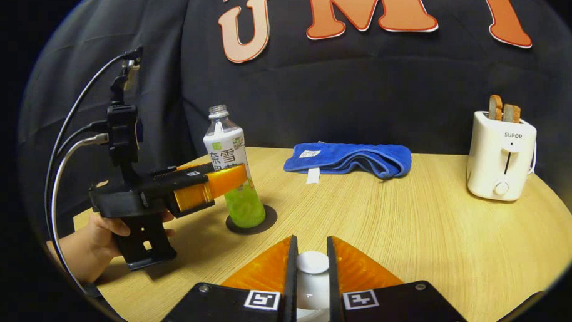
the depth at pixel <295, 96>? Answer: 55.1 cm.
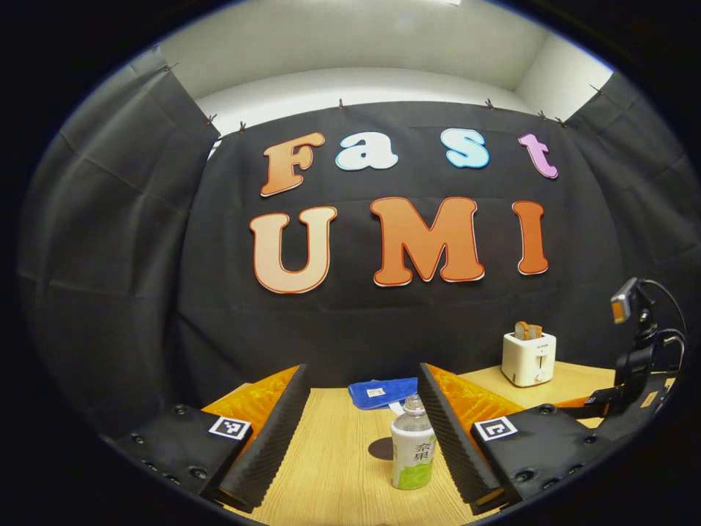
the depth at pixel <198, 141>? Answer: 88.9 cm.
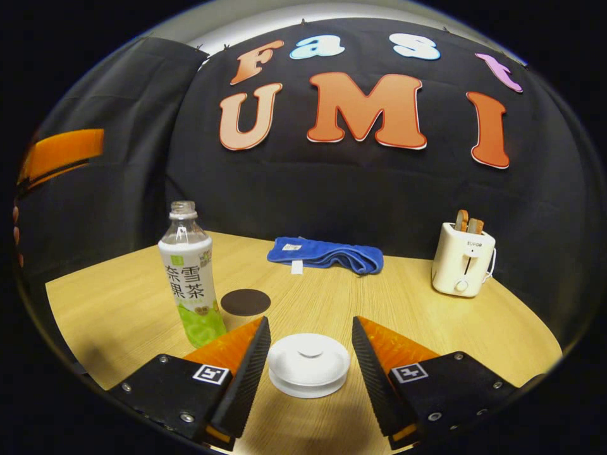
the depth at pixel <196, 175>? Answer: 73.6 cm.
